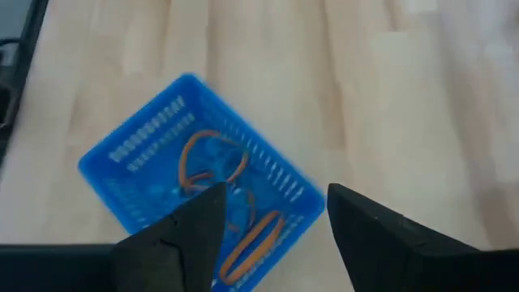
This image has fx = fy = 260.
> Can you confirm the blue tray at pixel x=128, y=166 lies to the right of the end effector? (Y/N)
N
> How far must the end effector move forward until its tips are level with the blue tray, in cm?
11.4cm
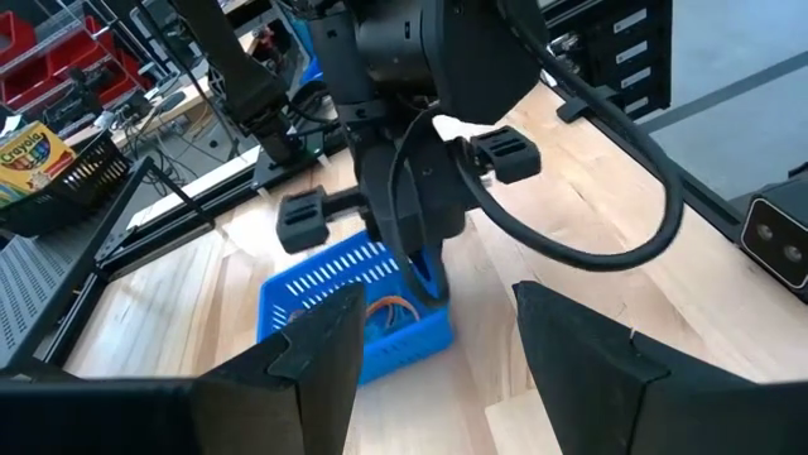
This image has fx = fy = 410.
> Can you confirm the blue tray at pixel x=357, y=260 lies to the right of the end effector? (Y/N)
N
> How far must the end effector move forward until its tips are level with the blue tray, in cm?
23.7cm
